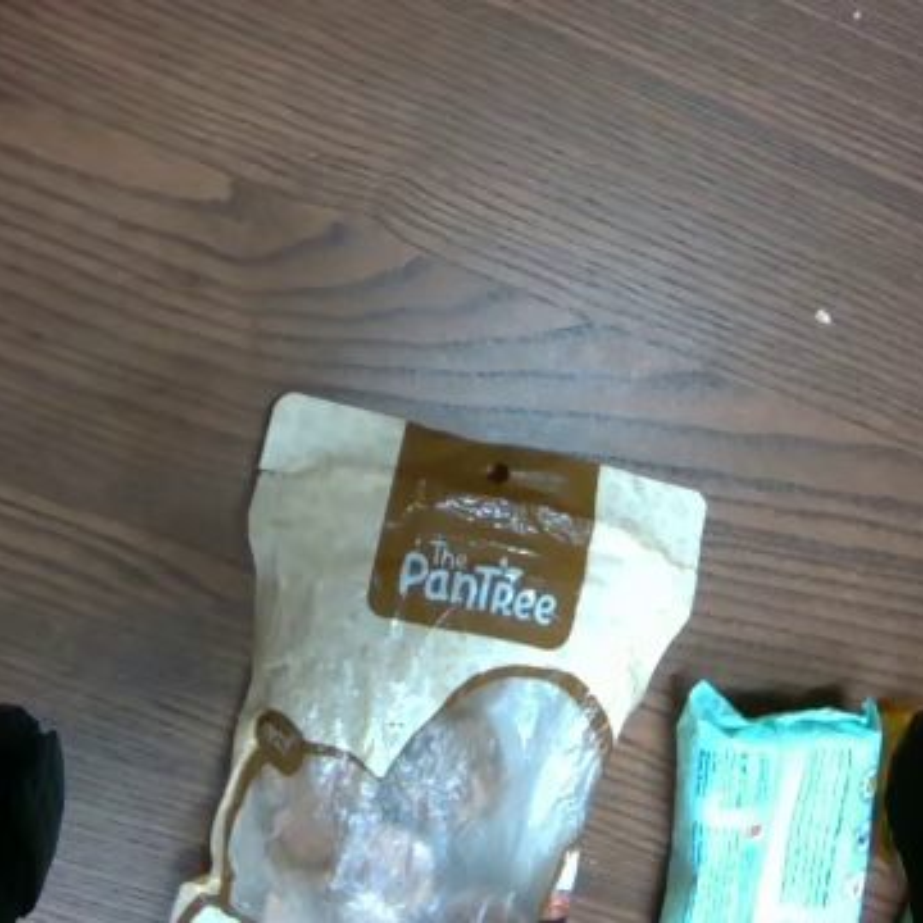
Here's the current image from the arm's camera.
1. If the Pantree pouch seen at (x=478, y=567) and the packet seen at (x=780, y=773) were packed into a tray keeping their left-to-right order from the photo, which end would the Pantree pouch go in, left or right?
left
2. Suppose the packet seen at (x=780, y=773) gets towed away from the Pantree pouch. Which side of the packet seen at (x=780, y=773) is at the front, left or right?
right
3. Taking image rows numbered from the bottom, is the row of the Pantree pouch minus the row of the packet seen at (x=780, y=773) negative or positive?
positive
